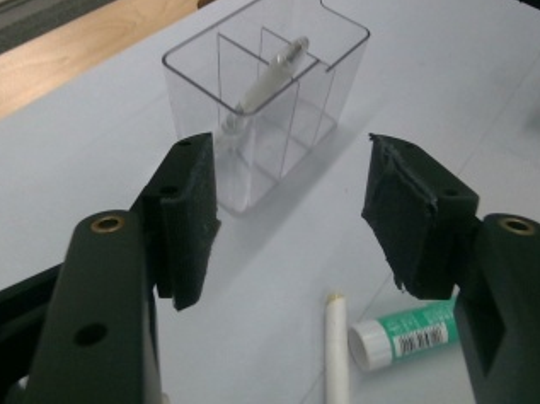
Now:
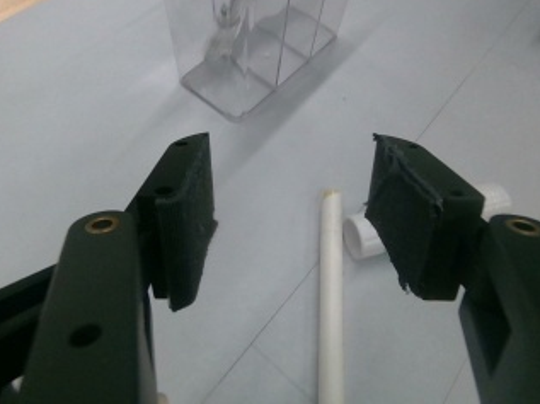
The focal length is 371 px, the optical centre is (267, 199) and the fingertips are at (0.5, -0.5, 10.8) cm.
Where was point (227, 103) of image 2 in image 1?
[231, 197]
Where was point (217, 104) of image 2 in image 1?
[221, 200]
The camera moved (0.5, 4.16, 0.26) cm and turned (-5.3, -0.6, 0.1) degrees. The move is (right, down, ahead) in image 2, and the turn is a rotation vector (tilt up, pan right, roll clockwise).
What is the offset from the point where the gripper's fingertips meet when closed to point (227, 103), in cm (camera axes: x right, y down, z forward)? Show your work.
Same point in image 1: (231, 197)
Lens distortion: small
Without the rotation = (231, 197) rotated by (5.3, 0.6, -0.1) degrees = (235, 163)
Parallax in y = 163 - 103 = 60 px
Pixels from centre = 163 - 199 = -36 px
Depth = (focal length * move down - pixels from centre * move ahead) / parallax = (371 * 4.16 - (-36) * 0.26) / 60 = (1543.36 - (-9.36)) / 60 = 1552.72 / 60 = 25.9 cm
Right of the camera = (x - centre x) * depth / focal length = (227 - 267) * 25.9 / 371 = -2.8 cm
Down from the camera = (y - centre y) * depth / focal length = (103 - 199) * 25.9 / 371 = -6.7 cm
Offset = (right, down, depth) - fingertips = (-2.8, -6.7, 25.9) - (0.5, -0.5, 10.8) = (-3.3, -6.2, 15.1) cm
Between the fingers? no
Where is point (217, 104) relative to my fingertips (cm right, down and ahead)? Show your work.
Same point in image 1: (221, 200)
Lens distortion: small
Without the rotation = (221, 200) rotated by (5.3, 0.6, -0.1) degrees = (225, 166)
Parallax in y = 166 - 104 = 62 px
Pixels from centre = 166 - 199 = -33 px
Depth = (focal length * move down - pixels from centre * move ahead) / parallax = (371 * 4.16 - (-33) * 0.26) / 62 = (1543.36 - (-8.58)) / 62 = 1551.94 / 62 = 25.0 cm
Right of the camera = (x - centre x) * depth / focal length = (217 - 267) * 25.0 / 371 = -3.4 cm
Down from the camera = (y - centre y) * depth / focal length = (104 - 199) * 25.0 / 371 = -6.4 cm
Offset = (right, down, depth) - fingertips = (-3.4, -6.4, 25.0) - (0.5, -0.5, 10.8) = (-3.9, -5.9, 14.2) cm
Between the fingers? no
